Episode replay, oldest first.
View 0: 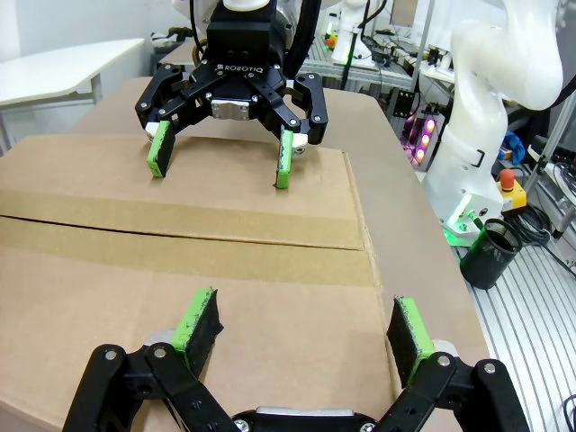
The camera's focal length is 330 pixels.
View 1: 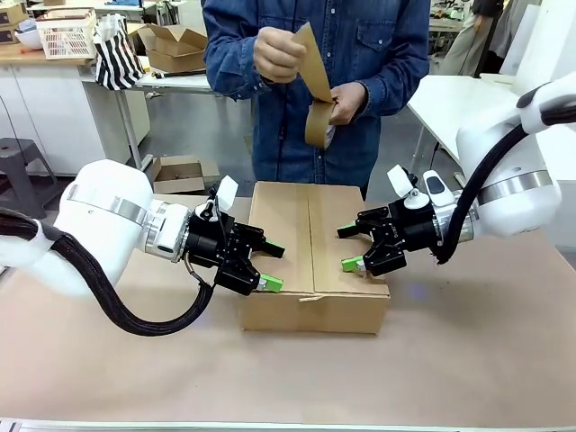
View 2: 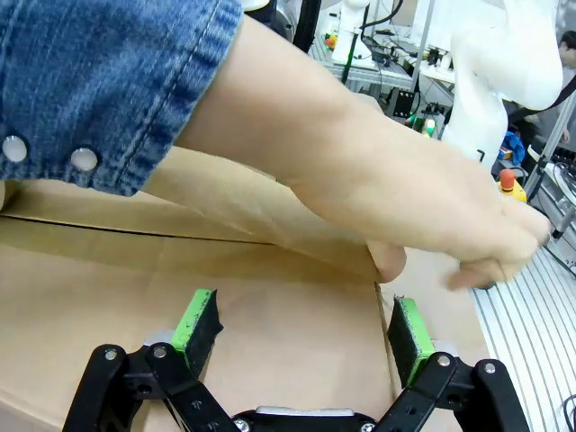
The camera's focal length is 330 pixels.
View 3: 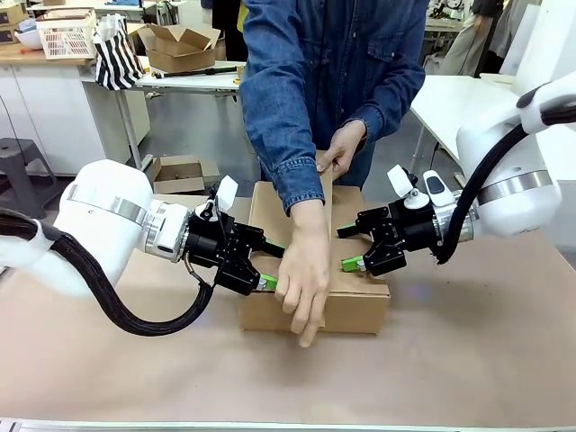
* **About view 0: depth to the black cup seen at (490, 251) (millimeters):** 464
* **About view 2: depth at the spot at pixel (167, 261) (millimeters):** 179
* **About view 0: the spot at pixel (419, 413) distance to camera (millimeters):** 71
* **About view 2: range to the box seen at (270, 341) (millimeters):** 139
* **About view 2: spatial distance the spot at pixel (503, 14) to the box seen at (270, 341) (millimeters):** 1806
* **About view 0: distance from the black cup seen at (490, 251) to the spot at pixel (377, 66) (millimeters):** 1231
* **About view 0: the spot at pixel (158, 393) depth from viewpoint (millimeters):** 91
